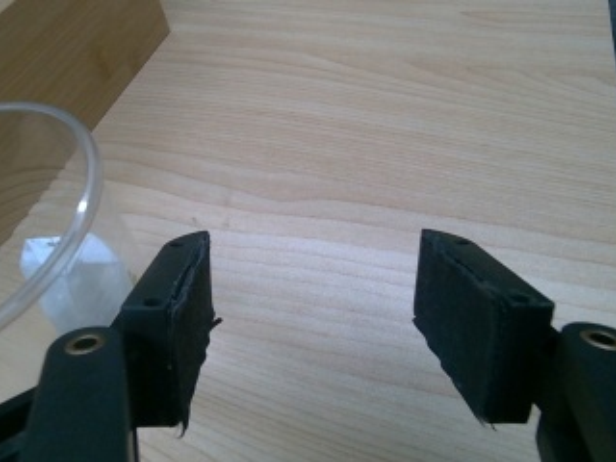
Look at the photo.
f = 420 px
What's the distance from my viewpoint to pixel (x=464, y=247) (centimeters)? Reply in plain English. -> The camera is 9.3 cm from pixel (x=464, y=247).
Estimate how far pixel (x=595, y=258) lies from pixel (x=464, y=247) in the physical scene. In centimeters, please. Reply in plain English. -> That's roughly 11.1 cm.
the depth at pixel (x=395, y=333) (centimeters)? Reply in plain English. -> 15.9 cm.
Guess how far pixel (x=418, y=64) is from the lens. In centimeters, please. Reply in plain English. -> Roughly 24.5 cm.
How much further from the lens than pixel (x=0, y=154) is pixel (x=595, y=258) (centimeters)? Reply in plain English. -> 5.4 cm, approximately.
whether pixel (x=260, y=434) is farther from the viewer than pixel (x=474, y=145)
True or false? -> False.
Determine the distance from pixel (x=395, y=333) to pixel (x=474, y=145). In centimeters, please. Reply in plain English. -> The distance is about 10.5 cm.
